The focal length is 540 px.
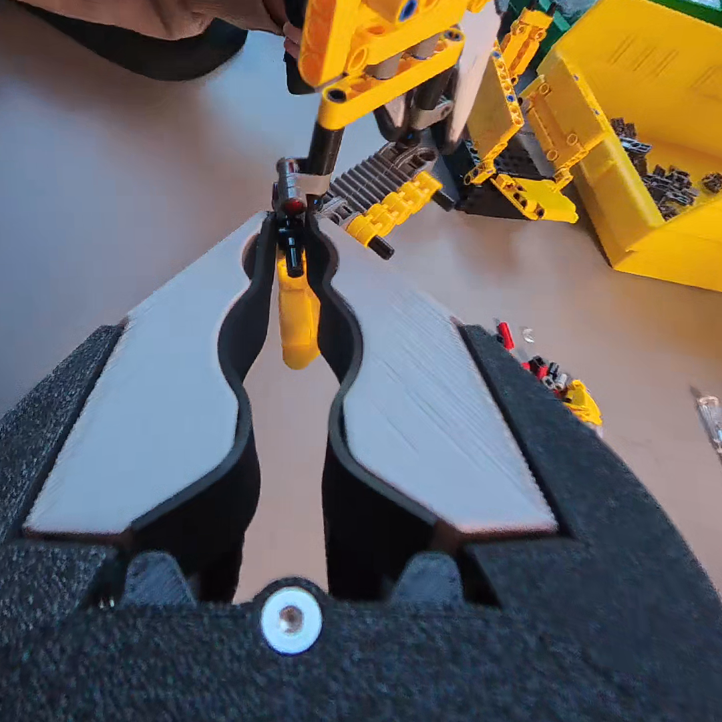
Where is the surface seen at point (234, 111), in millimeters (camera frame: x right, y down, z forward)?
(-83, -162, 317)

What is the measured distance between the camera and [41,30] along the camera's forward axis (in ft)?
0.913

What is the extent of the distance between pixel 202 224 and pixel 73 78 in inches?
4.91

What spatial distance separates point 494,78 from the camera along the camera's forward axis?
1.020 feet

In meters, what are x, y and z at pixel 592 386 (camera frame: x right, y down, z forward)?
(0.129, 0.009, 0.334)

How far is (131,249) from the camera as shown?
0.245 m

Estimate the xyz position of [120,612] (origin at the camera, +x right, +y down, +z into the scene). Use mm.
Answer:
(-24, 24, 54)

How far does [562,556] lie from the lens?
0.225 ft

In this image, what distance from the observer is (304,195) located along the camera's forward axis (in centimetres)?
13.7

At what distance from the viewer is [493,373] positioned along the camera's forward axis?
3.56 inches

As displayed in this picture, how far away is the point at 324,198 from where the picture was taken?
152 millimetres

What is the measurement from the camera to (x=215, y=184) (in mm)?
284

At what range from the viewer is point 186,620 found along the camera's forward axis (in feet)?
0.180
